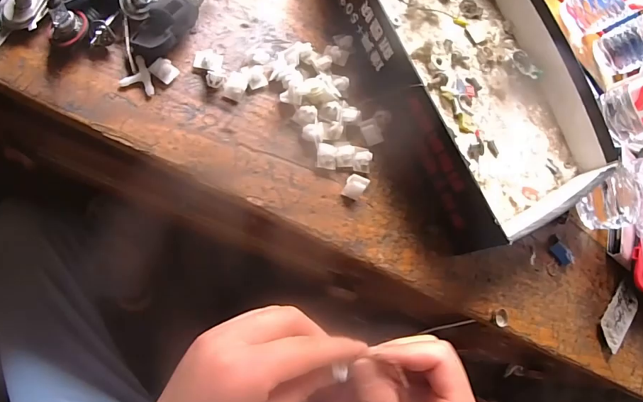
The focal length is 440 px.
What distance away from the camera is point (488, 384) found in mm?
1185

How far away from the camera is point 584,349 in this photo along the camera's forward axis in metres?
0.407

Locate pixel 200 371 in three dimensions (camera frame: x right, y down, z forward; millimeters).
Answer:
(-61, 83, 199)

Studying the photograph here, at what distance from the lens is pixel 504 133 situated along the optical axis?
1.361ft

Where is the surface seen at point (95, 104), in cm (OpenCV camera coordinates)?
(-15.6, -7.1, 27.1)

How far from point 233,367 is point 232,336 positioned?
0.025m

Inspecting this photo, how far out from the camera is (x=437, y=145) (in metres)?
0.320

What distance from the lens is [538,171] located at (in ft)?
1.394

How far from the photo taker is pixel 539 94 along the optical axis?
1.516 ft

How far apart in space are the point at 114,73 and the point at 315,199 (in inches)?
6.95

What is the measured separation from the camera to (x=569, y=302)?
16.09 inches

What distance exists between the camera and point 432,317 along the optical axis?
51.6 cm

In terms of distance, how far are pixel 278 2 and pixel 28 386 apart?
47.9 centimetres

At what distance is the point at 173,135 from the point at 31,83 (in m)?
0.117

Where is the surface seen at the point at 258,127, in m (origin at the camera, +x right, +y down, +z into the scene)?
(-0.046, -0.054, 0.315)

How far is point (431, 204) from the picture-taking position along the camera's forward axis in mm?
353
